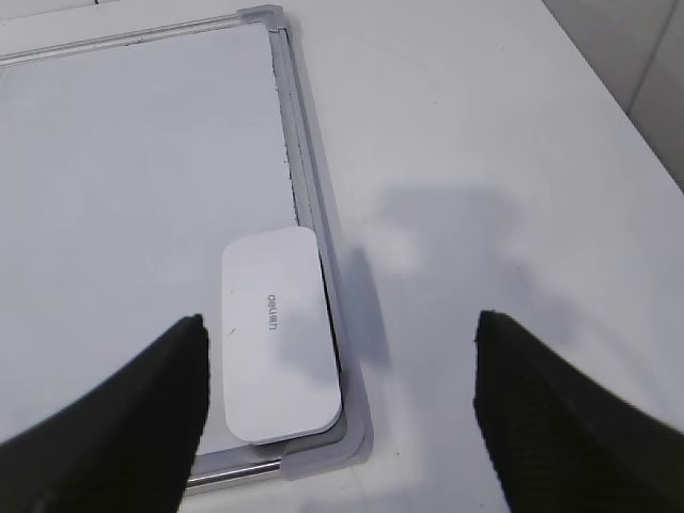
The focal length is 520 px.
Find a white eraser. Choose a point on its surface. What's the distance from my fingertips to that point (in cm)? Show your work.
Where the fingertips would meet: at (339, 347), depth ≈ 12.1 cm
White eraser: at (276, 332), depth ≈ 29.3 cm
Ahead = object depth - fingertip depth = 29.3 - 12.1 = 17.2 cm
Right of the fingertips ≈ -3.7 cm
Down from the fingertips ≈ 2.8 cm
Straight-line distance = sqrt(ahead^2 + right^2 + down^2) = sqrt(17.2^2 + (-3.7)^2 + 2.8^2) = 17.8 cm
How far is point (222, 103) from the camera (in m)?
0.468
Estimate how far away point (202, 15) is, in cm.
55.4
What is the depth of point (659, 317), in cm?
32.4
